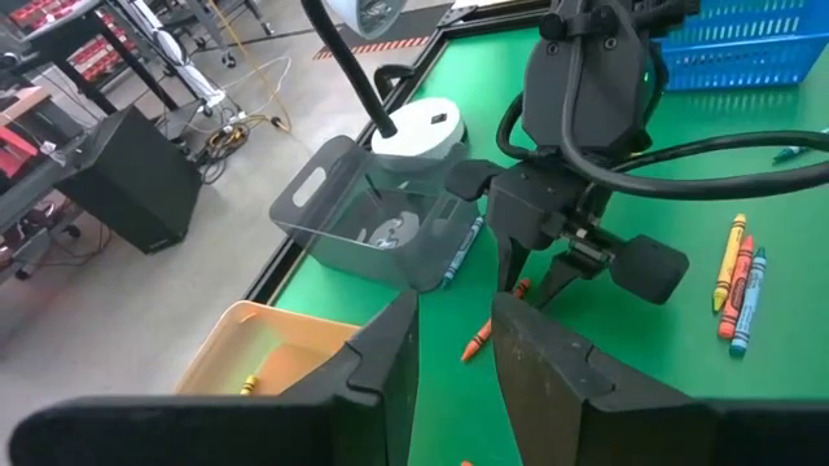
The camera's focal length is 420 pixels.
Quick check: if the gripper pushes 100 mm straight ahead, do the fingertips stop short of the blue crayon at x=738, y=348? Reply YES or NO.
YES
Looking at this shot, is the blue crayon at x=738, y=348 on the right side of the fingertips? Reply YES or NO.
YES
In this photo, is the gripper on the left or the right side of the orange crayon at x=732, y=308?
Left
